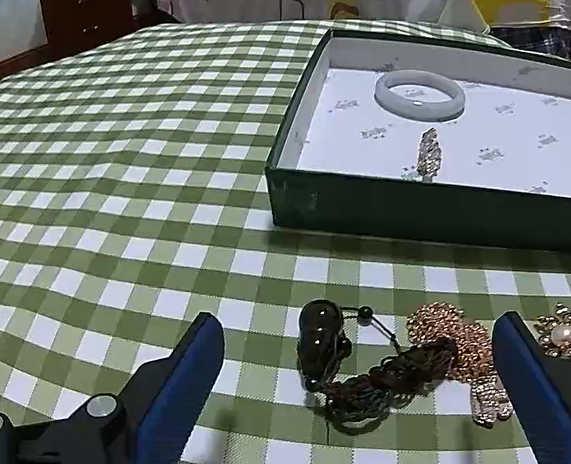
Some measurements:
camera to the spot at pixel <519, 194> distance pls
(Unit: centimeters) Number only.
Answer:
16.3
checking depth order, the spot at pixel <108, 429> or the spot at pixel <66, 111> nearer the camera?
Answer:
spot at pixel <108, 429>
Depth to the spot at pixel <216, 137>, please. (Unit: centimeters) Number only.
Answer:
27.4
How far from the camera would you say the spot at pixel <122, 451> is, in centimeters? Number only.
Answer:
7.0
